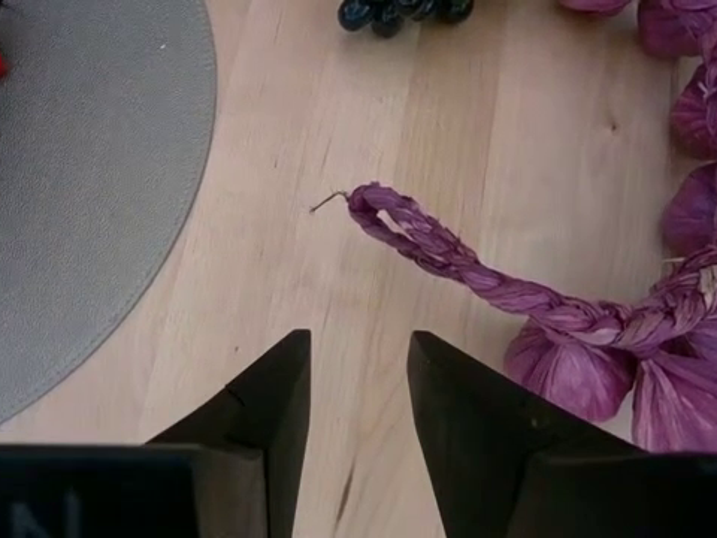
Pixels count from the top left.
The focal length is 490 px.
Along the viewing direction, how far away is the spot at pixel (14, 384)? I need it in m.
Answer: It's 0.209 m away.
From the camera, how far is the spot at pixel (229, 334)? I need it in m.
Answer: Roughly 0.235 m.
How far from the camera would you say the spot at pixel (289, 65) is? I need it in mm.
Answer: It's about 272 mm away.
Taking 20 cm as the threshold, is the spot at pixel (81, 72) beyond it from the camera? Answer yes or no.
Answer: yes
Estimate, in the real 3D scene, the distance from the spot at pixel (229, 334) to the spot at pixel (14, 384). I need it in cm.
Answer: Around 10.1 cm.
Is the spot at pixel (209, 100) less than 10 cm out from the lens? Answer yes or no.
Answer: no
